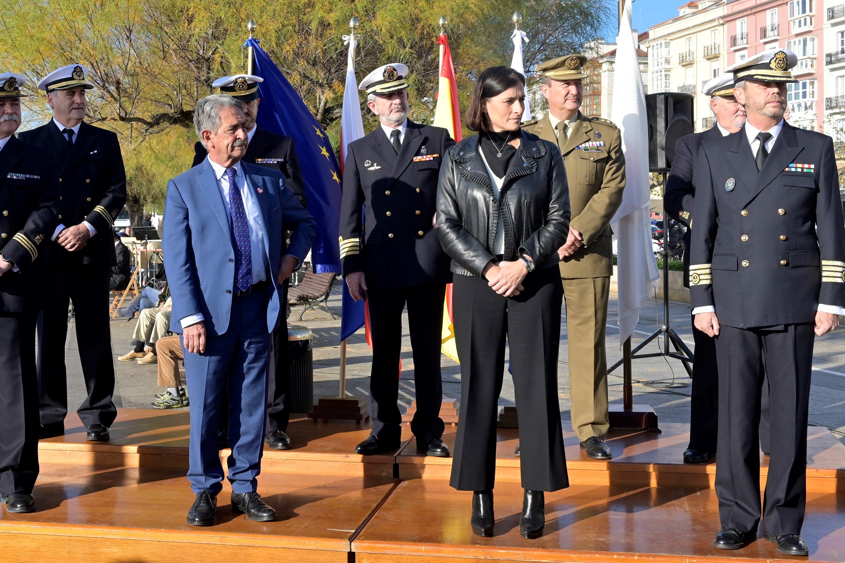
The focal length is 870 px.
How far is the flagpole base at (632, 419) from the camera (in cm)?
564.5
